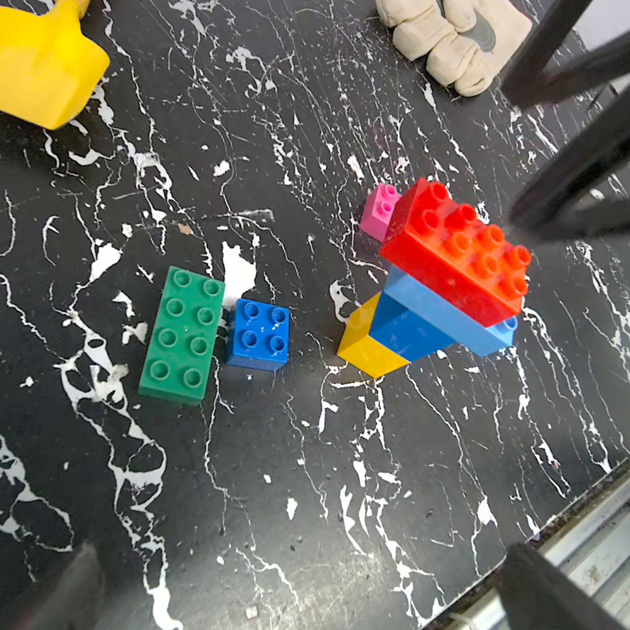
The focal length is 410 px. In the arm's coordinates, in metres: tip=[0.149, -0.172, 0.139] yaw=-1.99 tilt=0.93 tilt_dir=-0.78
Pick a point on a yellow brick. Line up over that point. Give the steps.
Yellow brick: pixel (360, 350)
Spot straight below the gripper: (193, 538)
Error right in the picture ≈ 0.087 m
Error up in the picture ≈ 0.097 m
Picture right, in the arm's axes = (cos(yaw), sin(yaw)) = (cos(-1.99), sin(-1.99)) = (-0.407, -0.913)
Picture up, in the arm's axes = (-sin(yaw), cos(yaw)) = (0.913, -0.407)
Move = error right × picture right + error up × picture up = 0.087 × (-0.407, -0.913) + 0.097 × (0.913, -0.407) = (0.053, -0.119) m
Target = tip + move = (0.149, -0.172) + (0.053, -0.119) = (0.202, -0.291) m
Length of the move = √(0.053² + (-0.119)²) = 0.130 m
Already lined up (within 0.02 m)? 0.130 ≥ 0.02, so no
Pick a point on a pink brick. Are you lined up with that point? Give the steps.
Pink brick: pixel (381, 204)
Spot straight below the gripper: (193, 538)
Error right in the picture ≈ 0.108 m
Error up in the picture ≈ 0.202 m
Picture right, in the arm's axes = (cos(yaw), sin(yaw)) = (cos(-1.99), sin(-1.99)) = (-0.407, -0.913)
Picture up, in the arm's axes = (-sin(yaw), cos(yaw)) = (0.913, -0.407)
Move = error right × picture right + error up × picture up = 0.108 × (-0.407, -0.913) + 0.202 × (0.913, -0.407) = (0.140, -0.181) m
Target = tip + move = (0.149, -0.172) + (0.140, -0.181) = (0.289, -0.353) m
Length of the move = √(0.140² + (-0.181)²) = 0.229 m
Lined up (within 0.02 m)? 0.229 ≥ 0.02, so no
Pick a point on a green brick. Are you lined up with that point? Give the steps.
Green brick: pixel (175, 376)
Spot straight below the gripper: (193, 538)
Error right in the picture ≈ -0.019 m
Error up in the picture ≈ 0.069 m
Picture right, in the arm's axes = (cos(yaw), sin(yaw)) = (cos(-1.99), sin(-1.99)) = (-0.407, -0.913)
Picture up, in the arm's axes = (-sin(yaw), cos(yaw)) = (0.913, -0.407)
Move = error right × picture right + error up × picture up = -0.019 × (-0.407, -0.913) + 0.069 × (0.913, -0.407) = (0.071, -0.011) m
Target = tip + move = (0.149, -0.172) + (0.071, -0.011) = (0.220, -0.183) m
Length of the move = √(0.071² + (-0.011)²) = 0.072 m
Lined up (within 0.02 m)? 0.072 ≥ 0.02, so no
